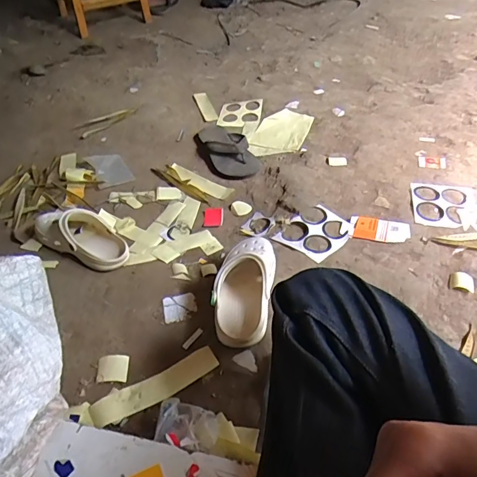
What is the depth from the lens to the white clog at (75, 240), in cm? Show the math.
Edge pixels: (38, 216), (127, 260)
Real size parallel to the image plane ≈ 21.3 cm
Size in the image = sqrt((127 - 38)^2 + (260 - 216)^2) = 99 px
Focal length ≈ 420 px
Depth = focal length * real size / size in the image = 420 * 21.3 / 99 = 90.4 cm
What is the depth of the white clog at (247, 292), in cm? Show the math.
Edge pixels: (253, 236), (235, 348)
Real size parallel to the image plane ≈ 20.0 cm
Size in the image = sqrt((253 - 235)^2 + (348 - 236)^2) = 113 px
Depth = focal length * real size / size in the image = 420 * 20.0 / 113 = 74.3 cm
